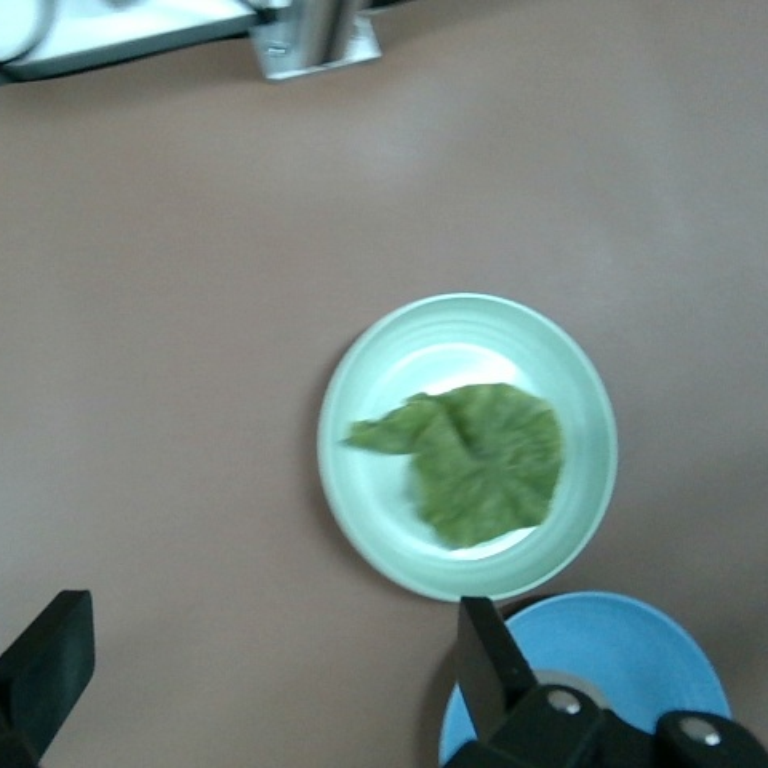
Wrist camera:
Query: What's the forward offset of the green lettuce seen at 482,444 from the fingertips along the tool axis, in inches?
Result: Along where the gripper points, the separation between its tips and the green lettuce seen at 482,444 is 9.6 inches.
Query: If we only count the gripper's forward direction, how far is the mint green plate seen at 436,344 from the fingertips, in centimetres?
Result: The forward distance from the fingertips along the tool axis to the mint green plate seen at 436,344 is 26.3 centimetres.
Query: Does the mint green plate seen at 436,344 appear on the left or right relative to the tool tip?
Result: Measured against the claw, the mint green plate seen at 436,344 lies right.
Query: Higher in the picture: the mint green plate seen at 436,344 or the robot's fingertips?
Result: In the picture, the mint green plate seen at 436,344 appears higher than the robot's fingertips.
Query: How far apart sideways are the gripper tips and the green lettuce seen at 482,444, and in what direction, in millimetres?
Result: The TCP must translate sideways to align with the green lettuce seen at 482,444, by 119 millimetres right.
